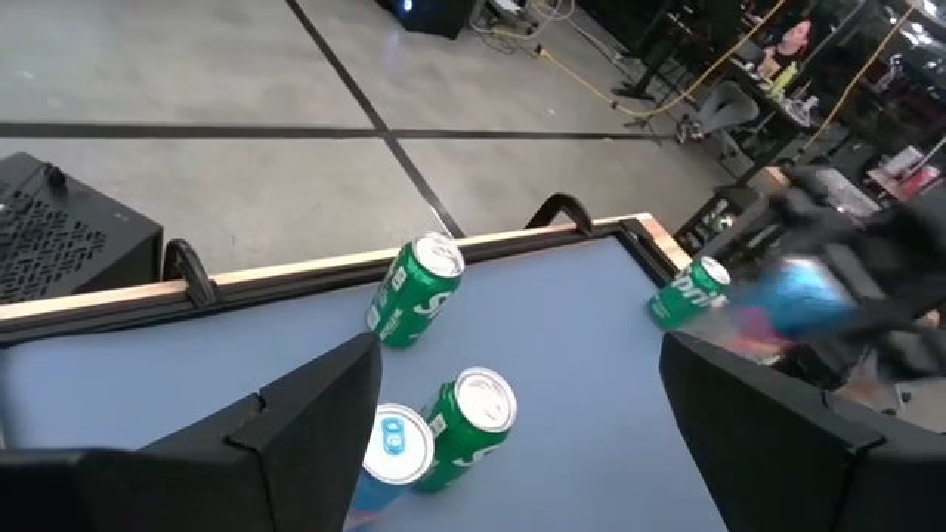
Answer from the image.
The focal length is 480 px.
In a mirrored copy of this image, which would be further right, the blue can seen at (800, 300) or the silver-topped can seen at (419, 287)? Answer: the silver-topped can
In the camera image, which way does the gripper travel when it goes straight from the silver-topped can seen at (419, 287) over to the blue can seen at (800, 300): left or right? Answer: right
